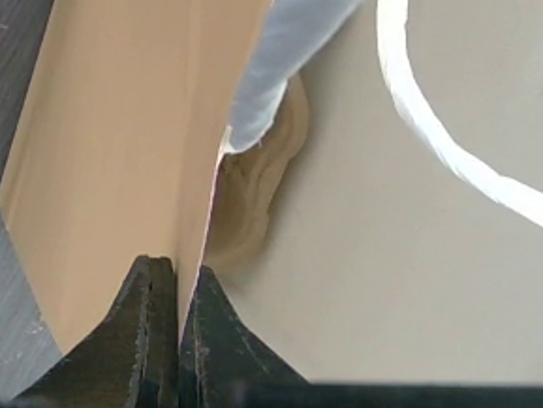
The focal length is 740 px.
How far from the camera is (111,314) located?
108 millimetres

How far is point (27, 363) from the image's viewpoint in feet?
1.217

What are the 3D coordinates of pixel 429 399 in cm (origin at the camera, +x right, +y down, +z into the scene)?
(0.7, 0.9, 3.7)

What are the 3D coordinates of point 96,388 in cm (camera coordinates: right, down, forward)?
(-2.0, 2.1, 8.2)

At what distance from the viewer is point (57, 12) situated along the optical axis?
0.315m

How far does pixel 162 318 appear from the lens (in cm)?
10.9

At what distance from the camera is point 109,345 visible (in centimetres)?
9.6

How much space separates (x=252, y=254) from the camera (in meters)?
0.355

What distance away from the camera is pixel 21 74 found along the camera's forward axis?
0.336 meters

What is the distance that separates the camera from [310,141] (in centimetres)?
34.2

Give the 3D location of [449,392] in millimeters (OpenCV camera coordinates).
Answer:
(8, 9, 36)

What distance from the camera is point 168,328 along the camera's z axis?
106mm
